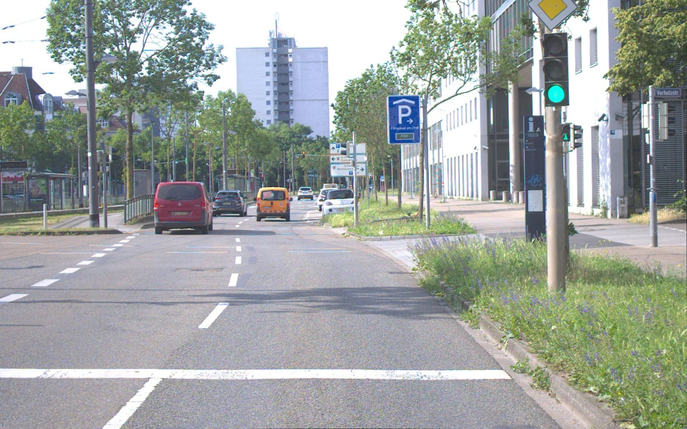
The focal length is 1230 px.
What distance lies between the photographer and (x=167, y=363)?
10.8 meters

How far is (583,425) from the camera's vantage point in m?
8.01

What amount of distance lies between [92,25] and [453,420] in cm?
4710

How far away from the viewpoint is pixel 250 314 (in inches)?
593

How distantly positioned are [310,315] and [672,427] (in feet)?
27.6

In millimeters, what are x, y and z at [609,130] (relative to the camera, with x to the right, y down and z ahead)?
(9704, -2871, 44293)

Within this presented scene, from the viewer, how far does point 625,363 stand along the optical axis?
8.48 m

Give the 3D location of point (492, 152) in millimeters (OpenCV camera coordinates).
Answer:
(9452, -3589, 76666)

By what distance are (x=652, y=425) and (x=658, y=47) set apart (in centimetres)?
3074

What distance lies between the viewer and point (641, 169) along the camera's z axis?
137ft

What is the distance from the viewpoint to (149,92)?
51.0 m

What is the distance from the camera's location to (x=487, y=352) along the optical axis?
458 inches

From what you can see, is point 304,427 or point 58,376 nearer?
point 304,427

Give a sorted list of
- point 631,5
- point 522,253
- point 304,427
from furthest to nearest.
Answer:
1. point 631,5
2. point 522,253
3. point 304,427

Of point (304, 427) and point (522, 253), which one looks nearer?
point (304, 427)

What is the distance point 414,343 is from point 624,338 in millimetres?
2958

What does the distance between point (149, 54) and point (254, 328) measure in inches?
1825

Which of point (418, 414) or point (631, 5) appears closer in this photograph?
point (418, 414)

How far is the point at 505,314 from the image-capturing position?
509 inches

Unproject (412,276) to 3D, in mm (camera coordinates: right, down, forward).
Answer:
(1246, 1157, 21495)

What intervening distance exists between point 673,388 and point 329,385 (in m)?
3.15

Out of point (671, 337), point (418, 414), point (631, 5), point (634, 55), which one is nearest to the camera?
point (418, 414)

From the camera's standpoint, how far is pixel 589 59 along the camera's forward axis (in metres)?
46.9
